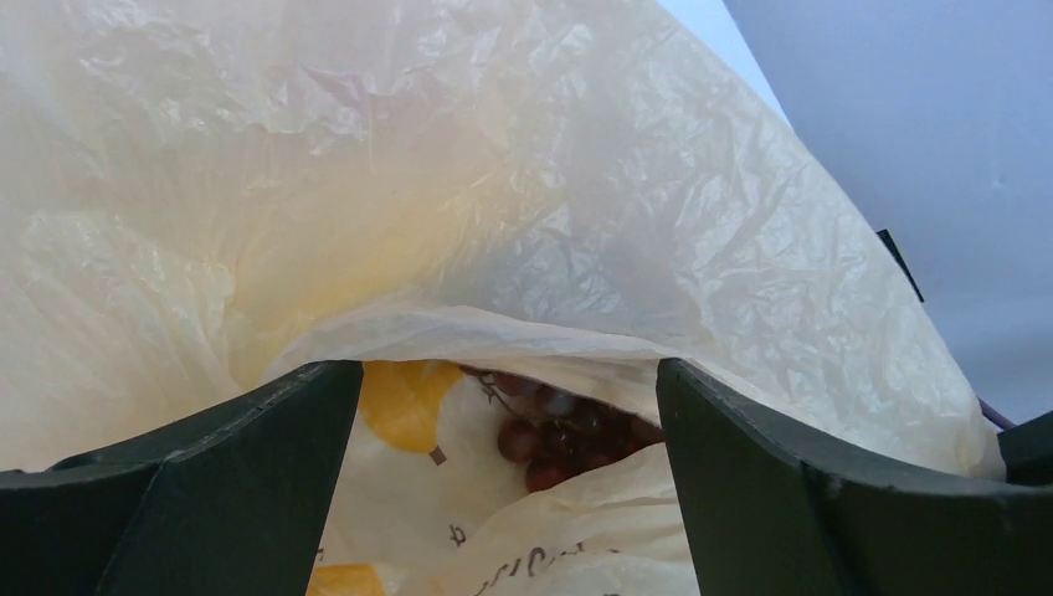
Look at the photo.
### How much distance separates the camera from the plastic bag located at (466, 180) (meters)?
0.246

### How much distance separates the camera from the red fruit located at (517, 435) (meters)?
0.246

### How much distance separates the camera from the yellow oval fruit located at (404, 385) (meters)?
0.232

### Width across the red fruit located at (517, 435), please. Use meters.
0.019

